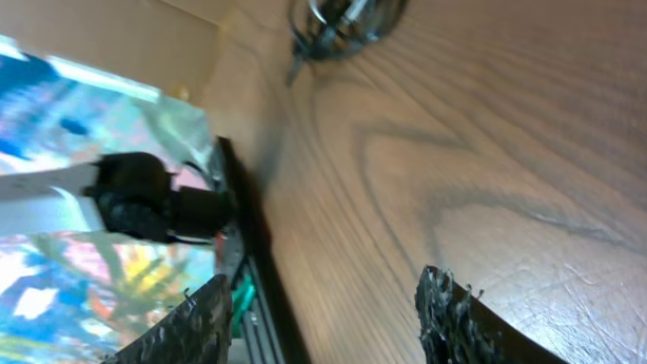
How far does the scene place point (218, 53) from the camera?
842 millimetres

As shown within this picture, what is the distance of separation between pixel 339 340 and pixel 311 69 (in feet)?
0.889

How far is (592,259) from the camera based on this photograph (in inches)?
5.20

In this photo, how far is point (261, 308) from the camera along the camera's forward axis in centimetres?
31.7

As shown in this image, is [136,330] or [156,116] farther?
[136,330]

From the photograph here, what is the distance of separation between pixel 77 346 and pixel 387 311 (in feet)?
4.764

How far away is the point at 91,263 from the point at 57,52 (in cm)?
65.4

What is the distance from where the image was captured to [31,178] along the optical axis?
34.4cm

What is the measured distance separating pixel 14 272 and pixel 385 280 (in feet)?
4.081

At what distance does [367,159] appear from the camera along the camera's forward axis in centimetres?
26.1

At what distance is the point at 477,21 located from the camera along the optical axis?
0.200 metres

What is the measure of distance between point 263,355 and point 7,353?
1354 mm

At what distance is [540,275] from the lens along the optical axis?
0.480 feet

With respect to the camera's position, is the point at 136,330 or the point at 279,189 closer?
the point at 279,189

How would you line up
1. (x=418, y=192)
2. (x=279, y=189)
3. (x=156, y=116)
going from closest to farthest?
1. (x=418, y=192)
2. (x=279, y=189)
3. (x=156, y=116)

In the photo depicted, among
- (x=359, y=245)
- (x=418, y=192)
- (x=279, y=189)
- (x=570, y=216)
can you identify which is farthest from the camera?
(x=279, y=189)

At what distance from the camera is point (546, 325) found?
140mm

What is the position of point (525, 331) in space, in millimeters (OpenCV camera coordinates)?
(86, 64, 146)

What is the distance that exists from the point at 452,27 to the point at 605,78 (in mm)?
98

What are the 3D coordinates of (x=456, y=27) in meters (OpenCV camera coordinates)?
(0.083, -0.096, 0.213)

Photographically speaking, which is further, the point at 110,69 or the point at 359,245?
the point at 110,69

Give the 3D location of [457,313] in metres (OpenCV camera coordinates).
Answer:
(0.028, 0.028, 0.072)

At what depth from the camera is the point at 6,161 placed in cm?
81.6
